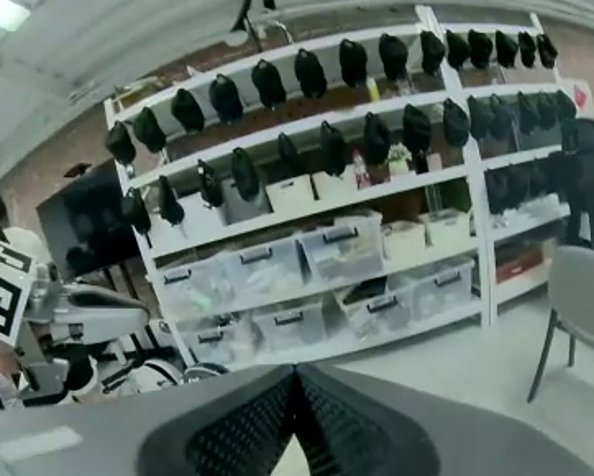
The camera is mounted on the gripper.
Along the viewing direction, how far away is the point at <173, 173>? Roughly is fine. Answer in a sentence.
The image puts the point at <173, 173> at a depth of 1.3m.
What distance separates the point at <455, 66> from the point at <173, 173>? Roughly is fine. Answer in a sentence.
Measured point to point, the point at <455, 66> and the point at <173, 173> are 1.7m apart.
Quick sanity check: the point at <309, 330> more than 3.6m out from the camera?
No.
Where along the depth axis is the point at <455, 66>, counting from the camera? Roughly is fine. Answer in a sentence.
Relative to the camera, the point at <455, 66> sits at a depth of 1.1m.
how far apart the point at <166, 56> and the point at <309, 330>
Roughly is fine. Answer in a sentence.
Taking depth into account, the point at <166, 56> and the point at <309, 330> are 2.4m apart.
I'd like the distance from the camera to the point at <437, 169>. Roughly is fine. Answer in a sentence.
Looking through the camera, the point at <437, 169> is about 1.3m away.
